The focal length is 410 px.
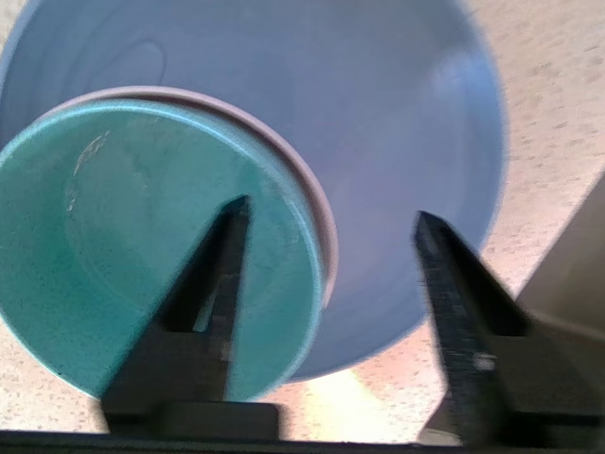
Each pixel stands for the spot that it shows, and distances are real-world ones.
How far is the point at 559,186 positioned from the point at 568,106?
1.63 inches

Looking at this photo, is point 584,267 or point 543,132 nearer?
point 543,132

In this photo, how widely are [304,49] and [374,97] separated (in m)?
0.04

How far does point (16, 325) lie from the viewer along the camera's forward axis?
0.423ft

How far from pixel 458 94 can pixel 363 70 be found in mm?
42

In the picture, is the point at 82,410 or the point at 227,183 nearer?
the point at 227,183

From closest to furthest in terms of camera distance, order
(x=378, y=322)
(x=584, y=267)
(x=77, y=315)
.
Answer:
(x=77, y=315) < (x=378, y=322) < (x=584, y=267)

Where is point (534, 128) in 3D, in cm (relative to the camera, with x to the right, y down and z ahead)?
(11.1, -4.8, 19.8)

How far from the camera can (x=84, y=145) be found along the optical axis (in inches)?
5.59

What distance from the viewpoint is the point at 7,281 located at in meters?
0.13

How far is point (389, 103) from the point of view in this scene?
6.94 inches

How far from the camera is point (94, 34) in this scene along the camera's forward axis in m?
0.14

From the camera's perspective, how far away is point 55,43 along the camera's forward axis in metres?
0.13

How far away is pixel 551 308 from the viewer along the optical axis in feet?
1.86

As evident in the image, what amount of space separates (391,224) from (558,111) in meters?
0.10

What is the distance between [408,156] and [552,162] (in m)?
0.08

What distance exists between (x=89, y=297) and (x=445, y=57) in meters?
0.17

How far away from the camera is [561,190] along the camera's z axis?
0.22 metres

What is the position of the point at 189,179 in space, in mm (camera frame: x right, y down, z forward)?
(-43, -18, 156)

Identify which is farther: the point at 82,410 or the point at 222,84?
the point at 82,410

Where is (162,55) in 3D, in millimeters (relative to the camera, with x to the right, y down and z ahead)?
(-52, -64, 152)

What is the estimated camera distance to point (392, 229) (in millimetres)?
202

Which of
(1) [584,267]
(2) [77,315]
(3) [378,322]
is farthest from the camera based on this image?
(1) [584,267]
